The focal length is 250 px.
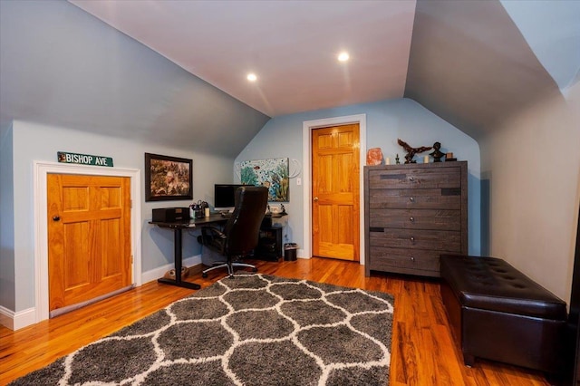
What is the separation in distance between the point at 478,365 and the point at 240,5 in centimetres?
274

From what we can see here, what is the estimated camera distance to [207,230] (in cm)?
328

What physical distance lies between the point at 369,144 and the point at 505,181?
1.65 metres

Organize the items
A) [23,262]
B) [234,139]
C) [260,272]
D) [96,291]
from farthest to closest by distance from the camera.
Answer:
[234,139] → [260,272] → [96,291] → [23,262]

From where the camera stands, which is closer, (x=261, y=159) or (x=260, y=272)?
(x=260, y=272)

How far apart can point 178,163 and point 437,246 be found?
11.0 feet

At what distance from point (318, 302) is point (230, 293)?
915 millimetres

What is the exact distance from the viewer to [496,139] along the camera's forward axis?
2.51 meters

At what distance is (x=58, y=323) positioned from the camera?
2092mm

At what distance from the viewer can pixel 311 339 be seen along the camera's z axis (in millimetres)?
1794

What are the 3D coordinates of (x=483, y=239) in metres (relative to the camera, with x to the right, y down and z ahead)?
(2.29, 0.55, 2.99)

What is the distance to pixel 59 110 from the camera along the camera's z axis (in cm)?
211

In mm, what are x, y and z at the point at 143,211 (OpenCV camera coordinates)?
(-1724, 219, 2979)

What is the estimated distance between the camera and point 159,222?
290cm

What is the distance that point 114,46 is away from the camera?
77.8 inches

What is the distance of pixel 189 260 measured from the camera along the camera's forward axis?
358 cm

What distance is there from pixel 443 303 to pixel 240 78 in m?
3.01

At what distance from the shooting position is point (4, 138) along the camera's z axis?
203 centimetres

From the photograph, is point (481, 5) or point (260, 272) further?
point (260, 272)

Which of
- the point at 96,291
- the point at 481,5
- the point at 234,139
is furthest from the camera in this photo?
the point at 234,139

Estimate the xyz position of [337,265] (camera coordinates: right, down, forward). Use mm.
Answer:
(685, 1050, 3641)

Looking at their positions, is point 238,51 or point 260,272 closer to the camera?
point 238,51

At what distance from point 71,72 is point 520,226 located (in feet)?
12.2
